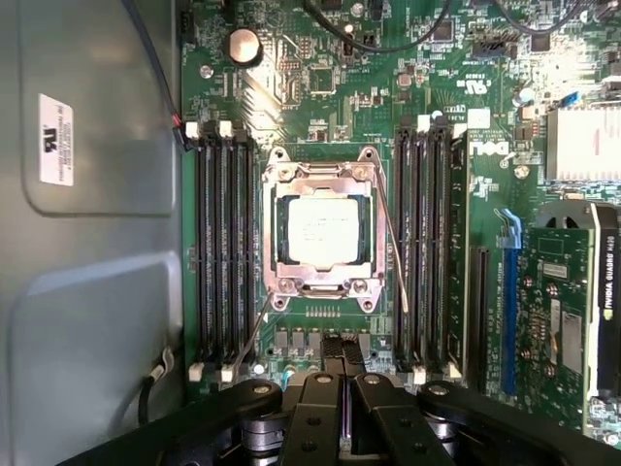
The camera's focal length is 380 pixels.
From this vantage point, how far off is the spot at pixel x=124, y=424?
18.6 cm
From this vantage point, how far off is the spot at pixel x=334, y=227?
23.1 cm
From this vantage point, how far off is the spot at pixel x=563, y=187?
22.9 cm
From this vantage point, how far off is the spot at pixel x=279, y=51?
23.6 cm
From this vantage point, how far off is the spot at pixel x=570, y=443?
7.6 cm
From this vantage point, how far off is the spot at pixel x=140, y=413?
19.9 cm
